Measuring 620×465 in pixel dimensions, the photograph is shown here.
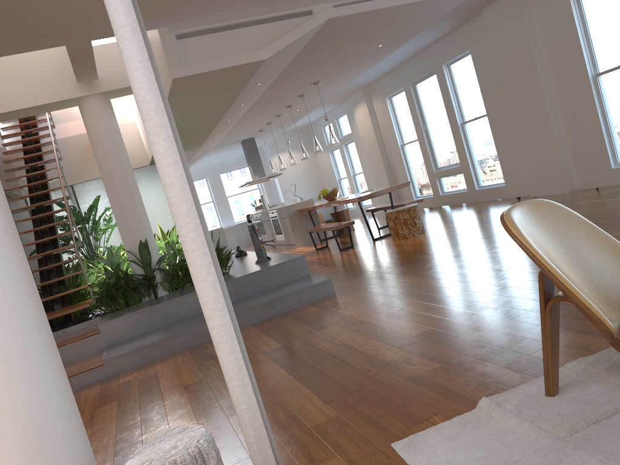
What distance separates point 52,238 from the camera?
6579mm

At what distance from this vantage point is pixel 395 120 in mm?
10814

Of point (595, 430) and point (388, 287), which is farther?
point (388, 287)

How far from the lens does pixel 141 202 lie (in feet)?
18.9

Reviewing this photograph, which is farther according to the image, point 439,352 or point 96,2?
point 96,2

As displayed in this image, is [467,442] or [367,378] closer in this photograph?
[467,442]

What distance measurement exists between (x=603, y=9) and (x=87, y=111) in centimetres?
579

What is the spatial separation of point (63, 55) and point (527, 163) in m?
5.99

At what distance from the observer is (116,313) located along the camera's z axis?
5.31m

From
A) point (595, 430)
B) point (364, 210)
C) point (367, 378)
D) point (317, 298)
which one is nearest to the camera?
point (595, 430)

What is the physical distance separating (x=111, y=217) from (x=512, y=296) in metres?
7.25

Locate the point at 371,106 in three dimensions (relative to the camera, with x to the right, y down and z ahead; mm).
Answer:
(1299, -2667, 11346)

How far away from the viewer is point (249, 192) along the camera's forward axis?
1510 centimetres

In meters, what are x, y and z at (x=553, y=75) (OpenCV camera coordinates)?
(3.10, -2.00, 6.84)

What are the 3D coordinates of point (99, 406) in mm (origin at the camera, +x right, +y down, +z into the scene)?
(-1426, 1180, 3638)

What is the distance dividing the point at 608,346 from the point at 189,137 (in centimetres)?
686

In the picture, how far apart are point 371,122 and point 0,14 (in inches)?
335

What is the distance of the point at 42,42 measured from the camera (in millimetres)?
4231

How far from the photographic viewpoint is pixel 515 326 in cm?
284

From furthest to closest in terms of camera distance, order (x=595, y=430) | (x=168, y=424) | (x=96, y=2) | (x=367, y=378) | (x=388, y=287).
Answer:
(x=388, y=287) > (x=96, y=2) > (x=168, y=424) > (x=367, y=378) > (x=595, y=430)

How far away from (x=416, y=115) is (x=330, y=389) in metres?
8.04

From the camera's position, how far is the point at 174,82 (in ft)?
15.8

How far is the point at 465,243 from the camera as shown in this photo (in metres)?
5.59
